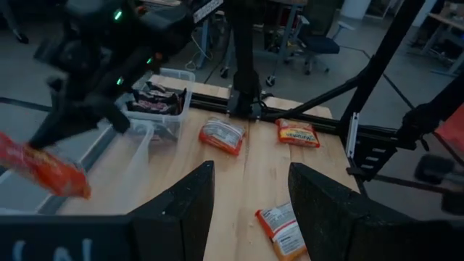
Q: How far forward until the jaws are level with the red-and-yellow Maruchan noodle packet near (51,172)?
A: About 172 millimetres
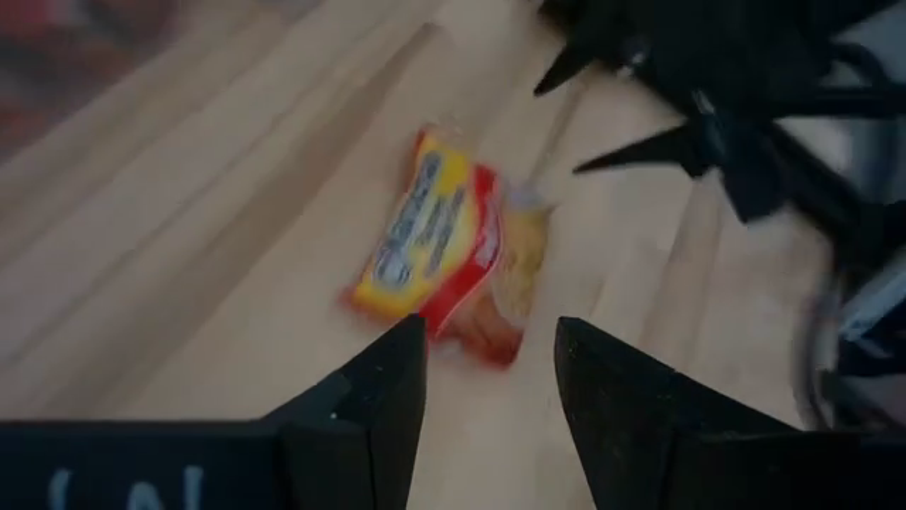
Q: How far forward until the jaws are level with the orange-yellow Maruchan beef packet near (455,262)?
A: About 171 millimetres
